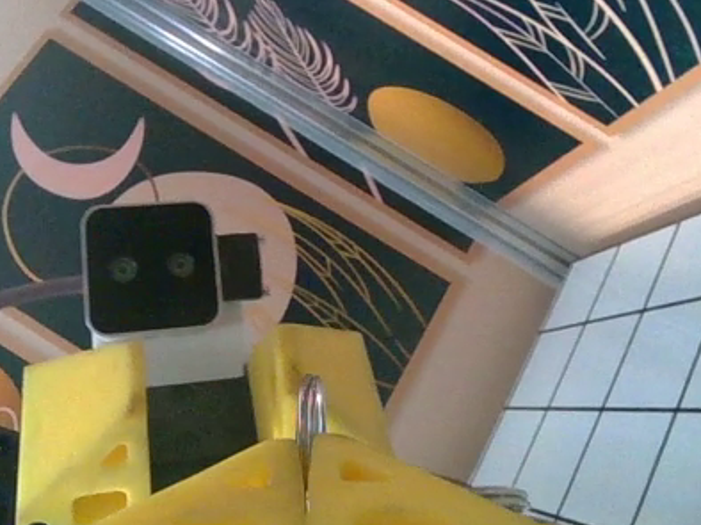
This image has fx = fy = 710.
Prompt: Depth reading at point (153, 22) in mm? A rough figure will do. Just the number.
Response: 874

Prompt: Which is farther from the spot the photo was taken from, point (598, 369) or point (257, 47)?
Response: point (257, 47)

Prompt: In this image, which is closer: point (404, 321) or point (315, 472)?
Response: point (315, 472)

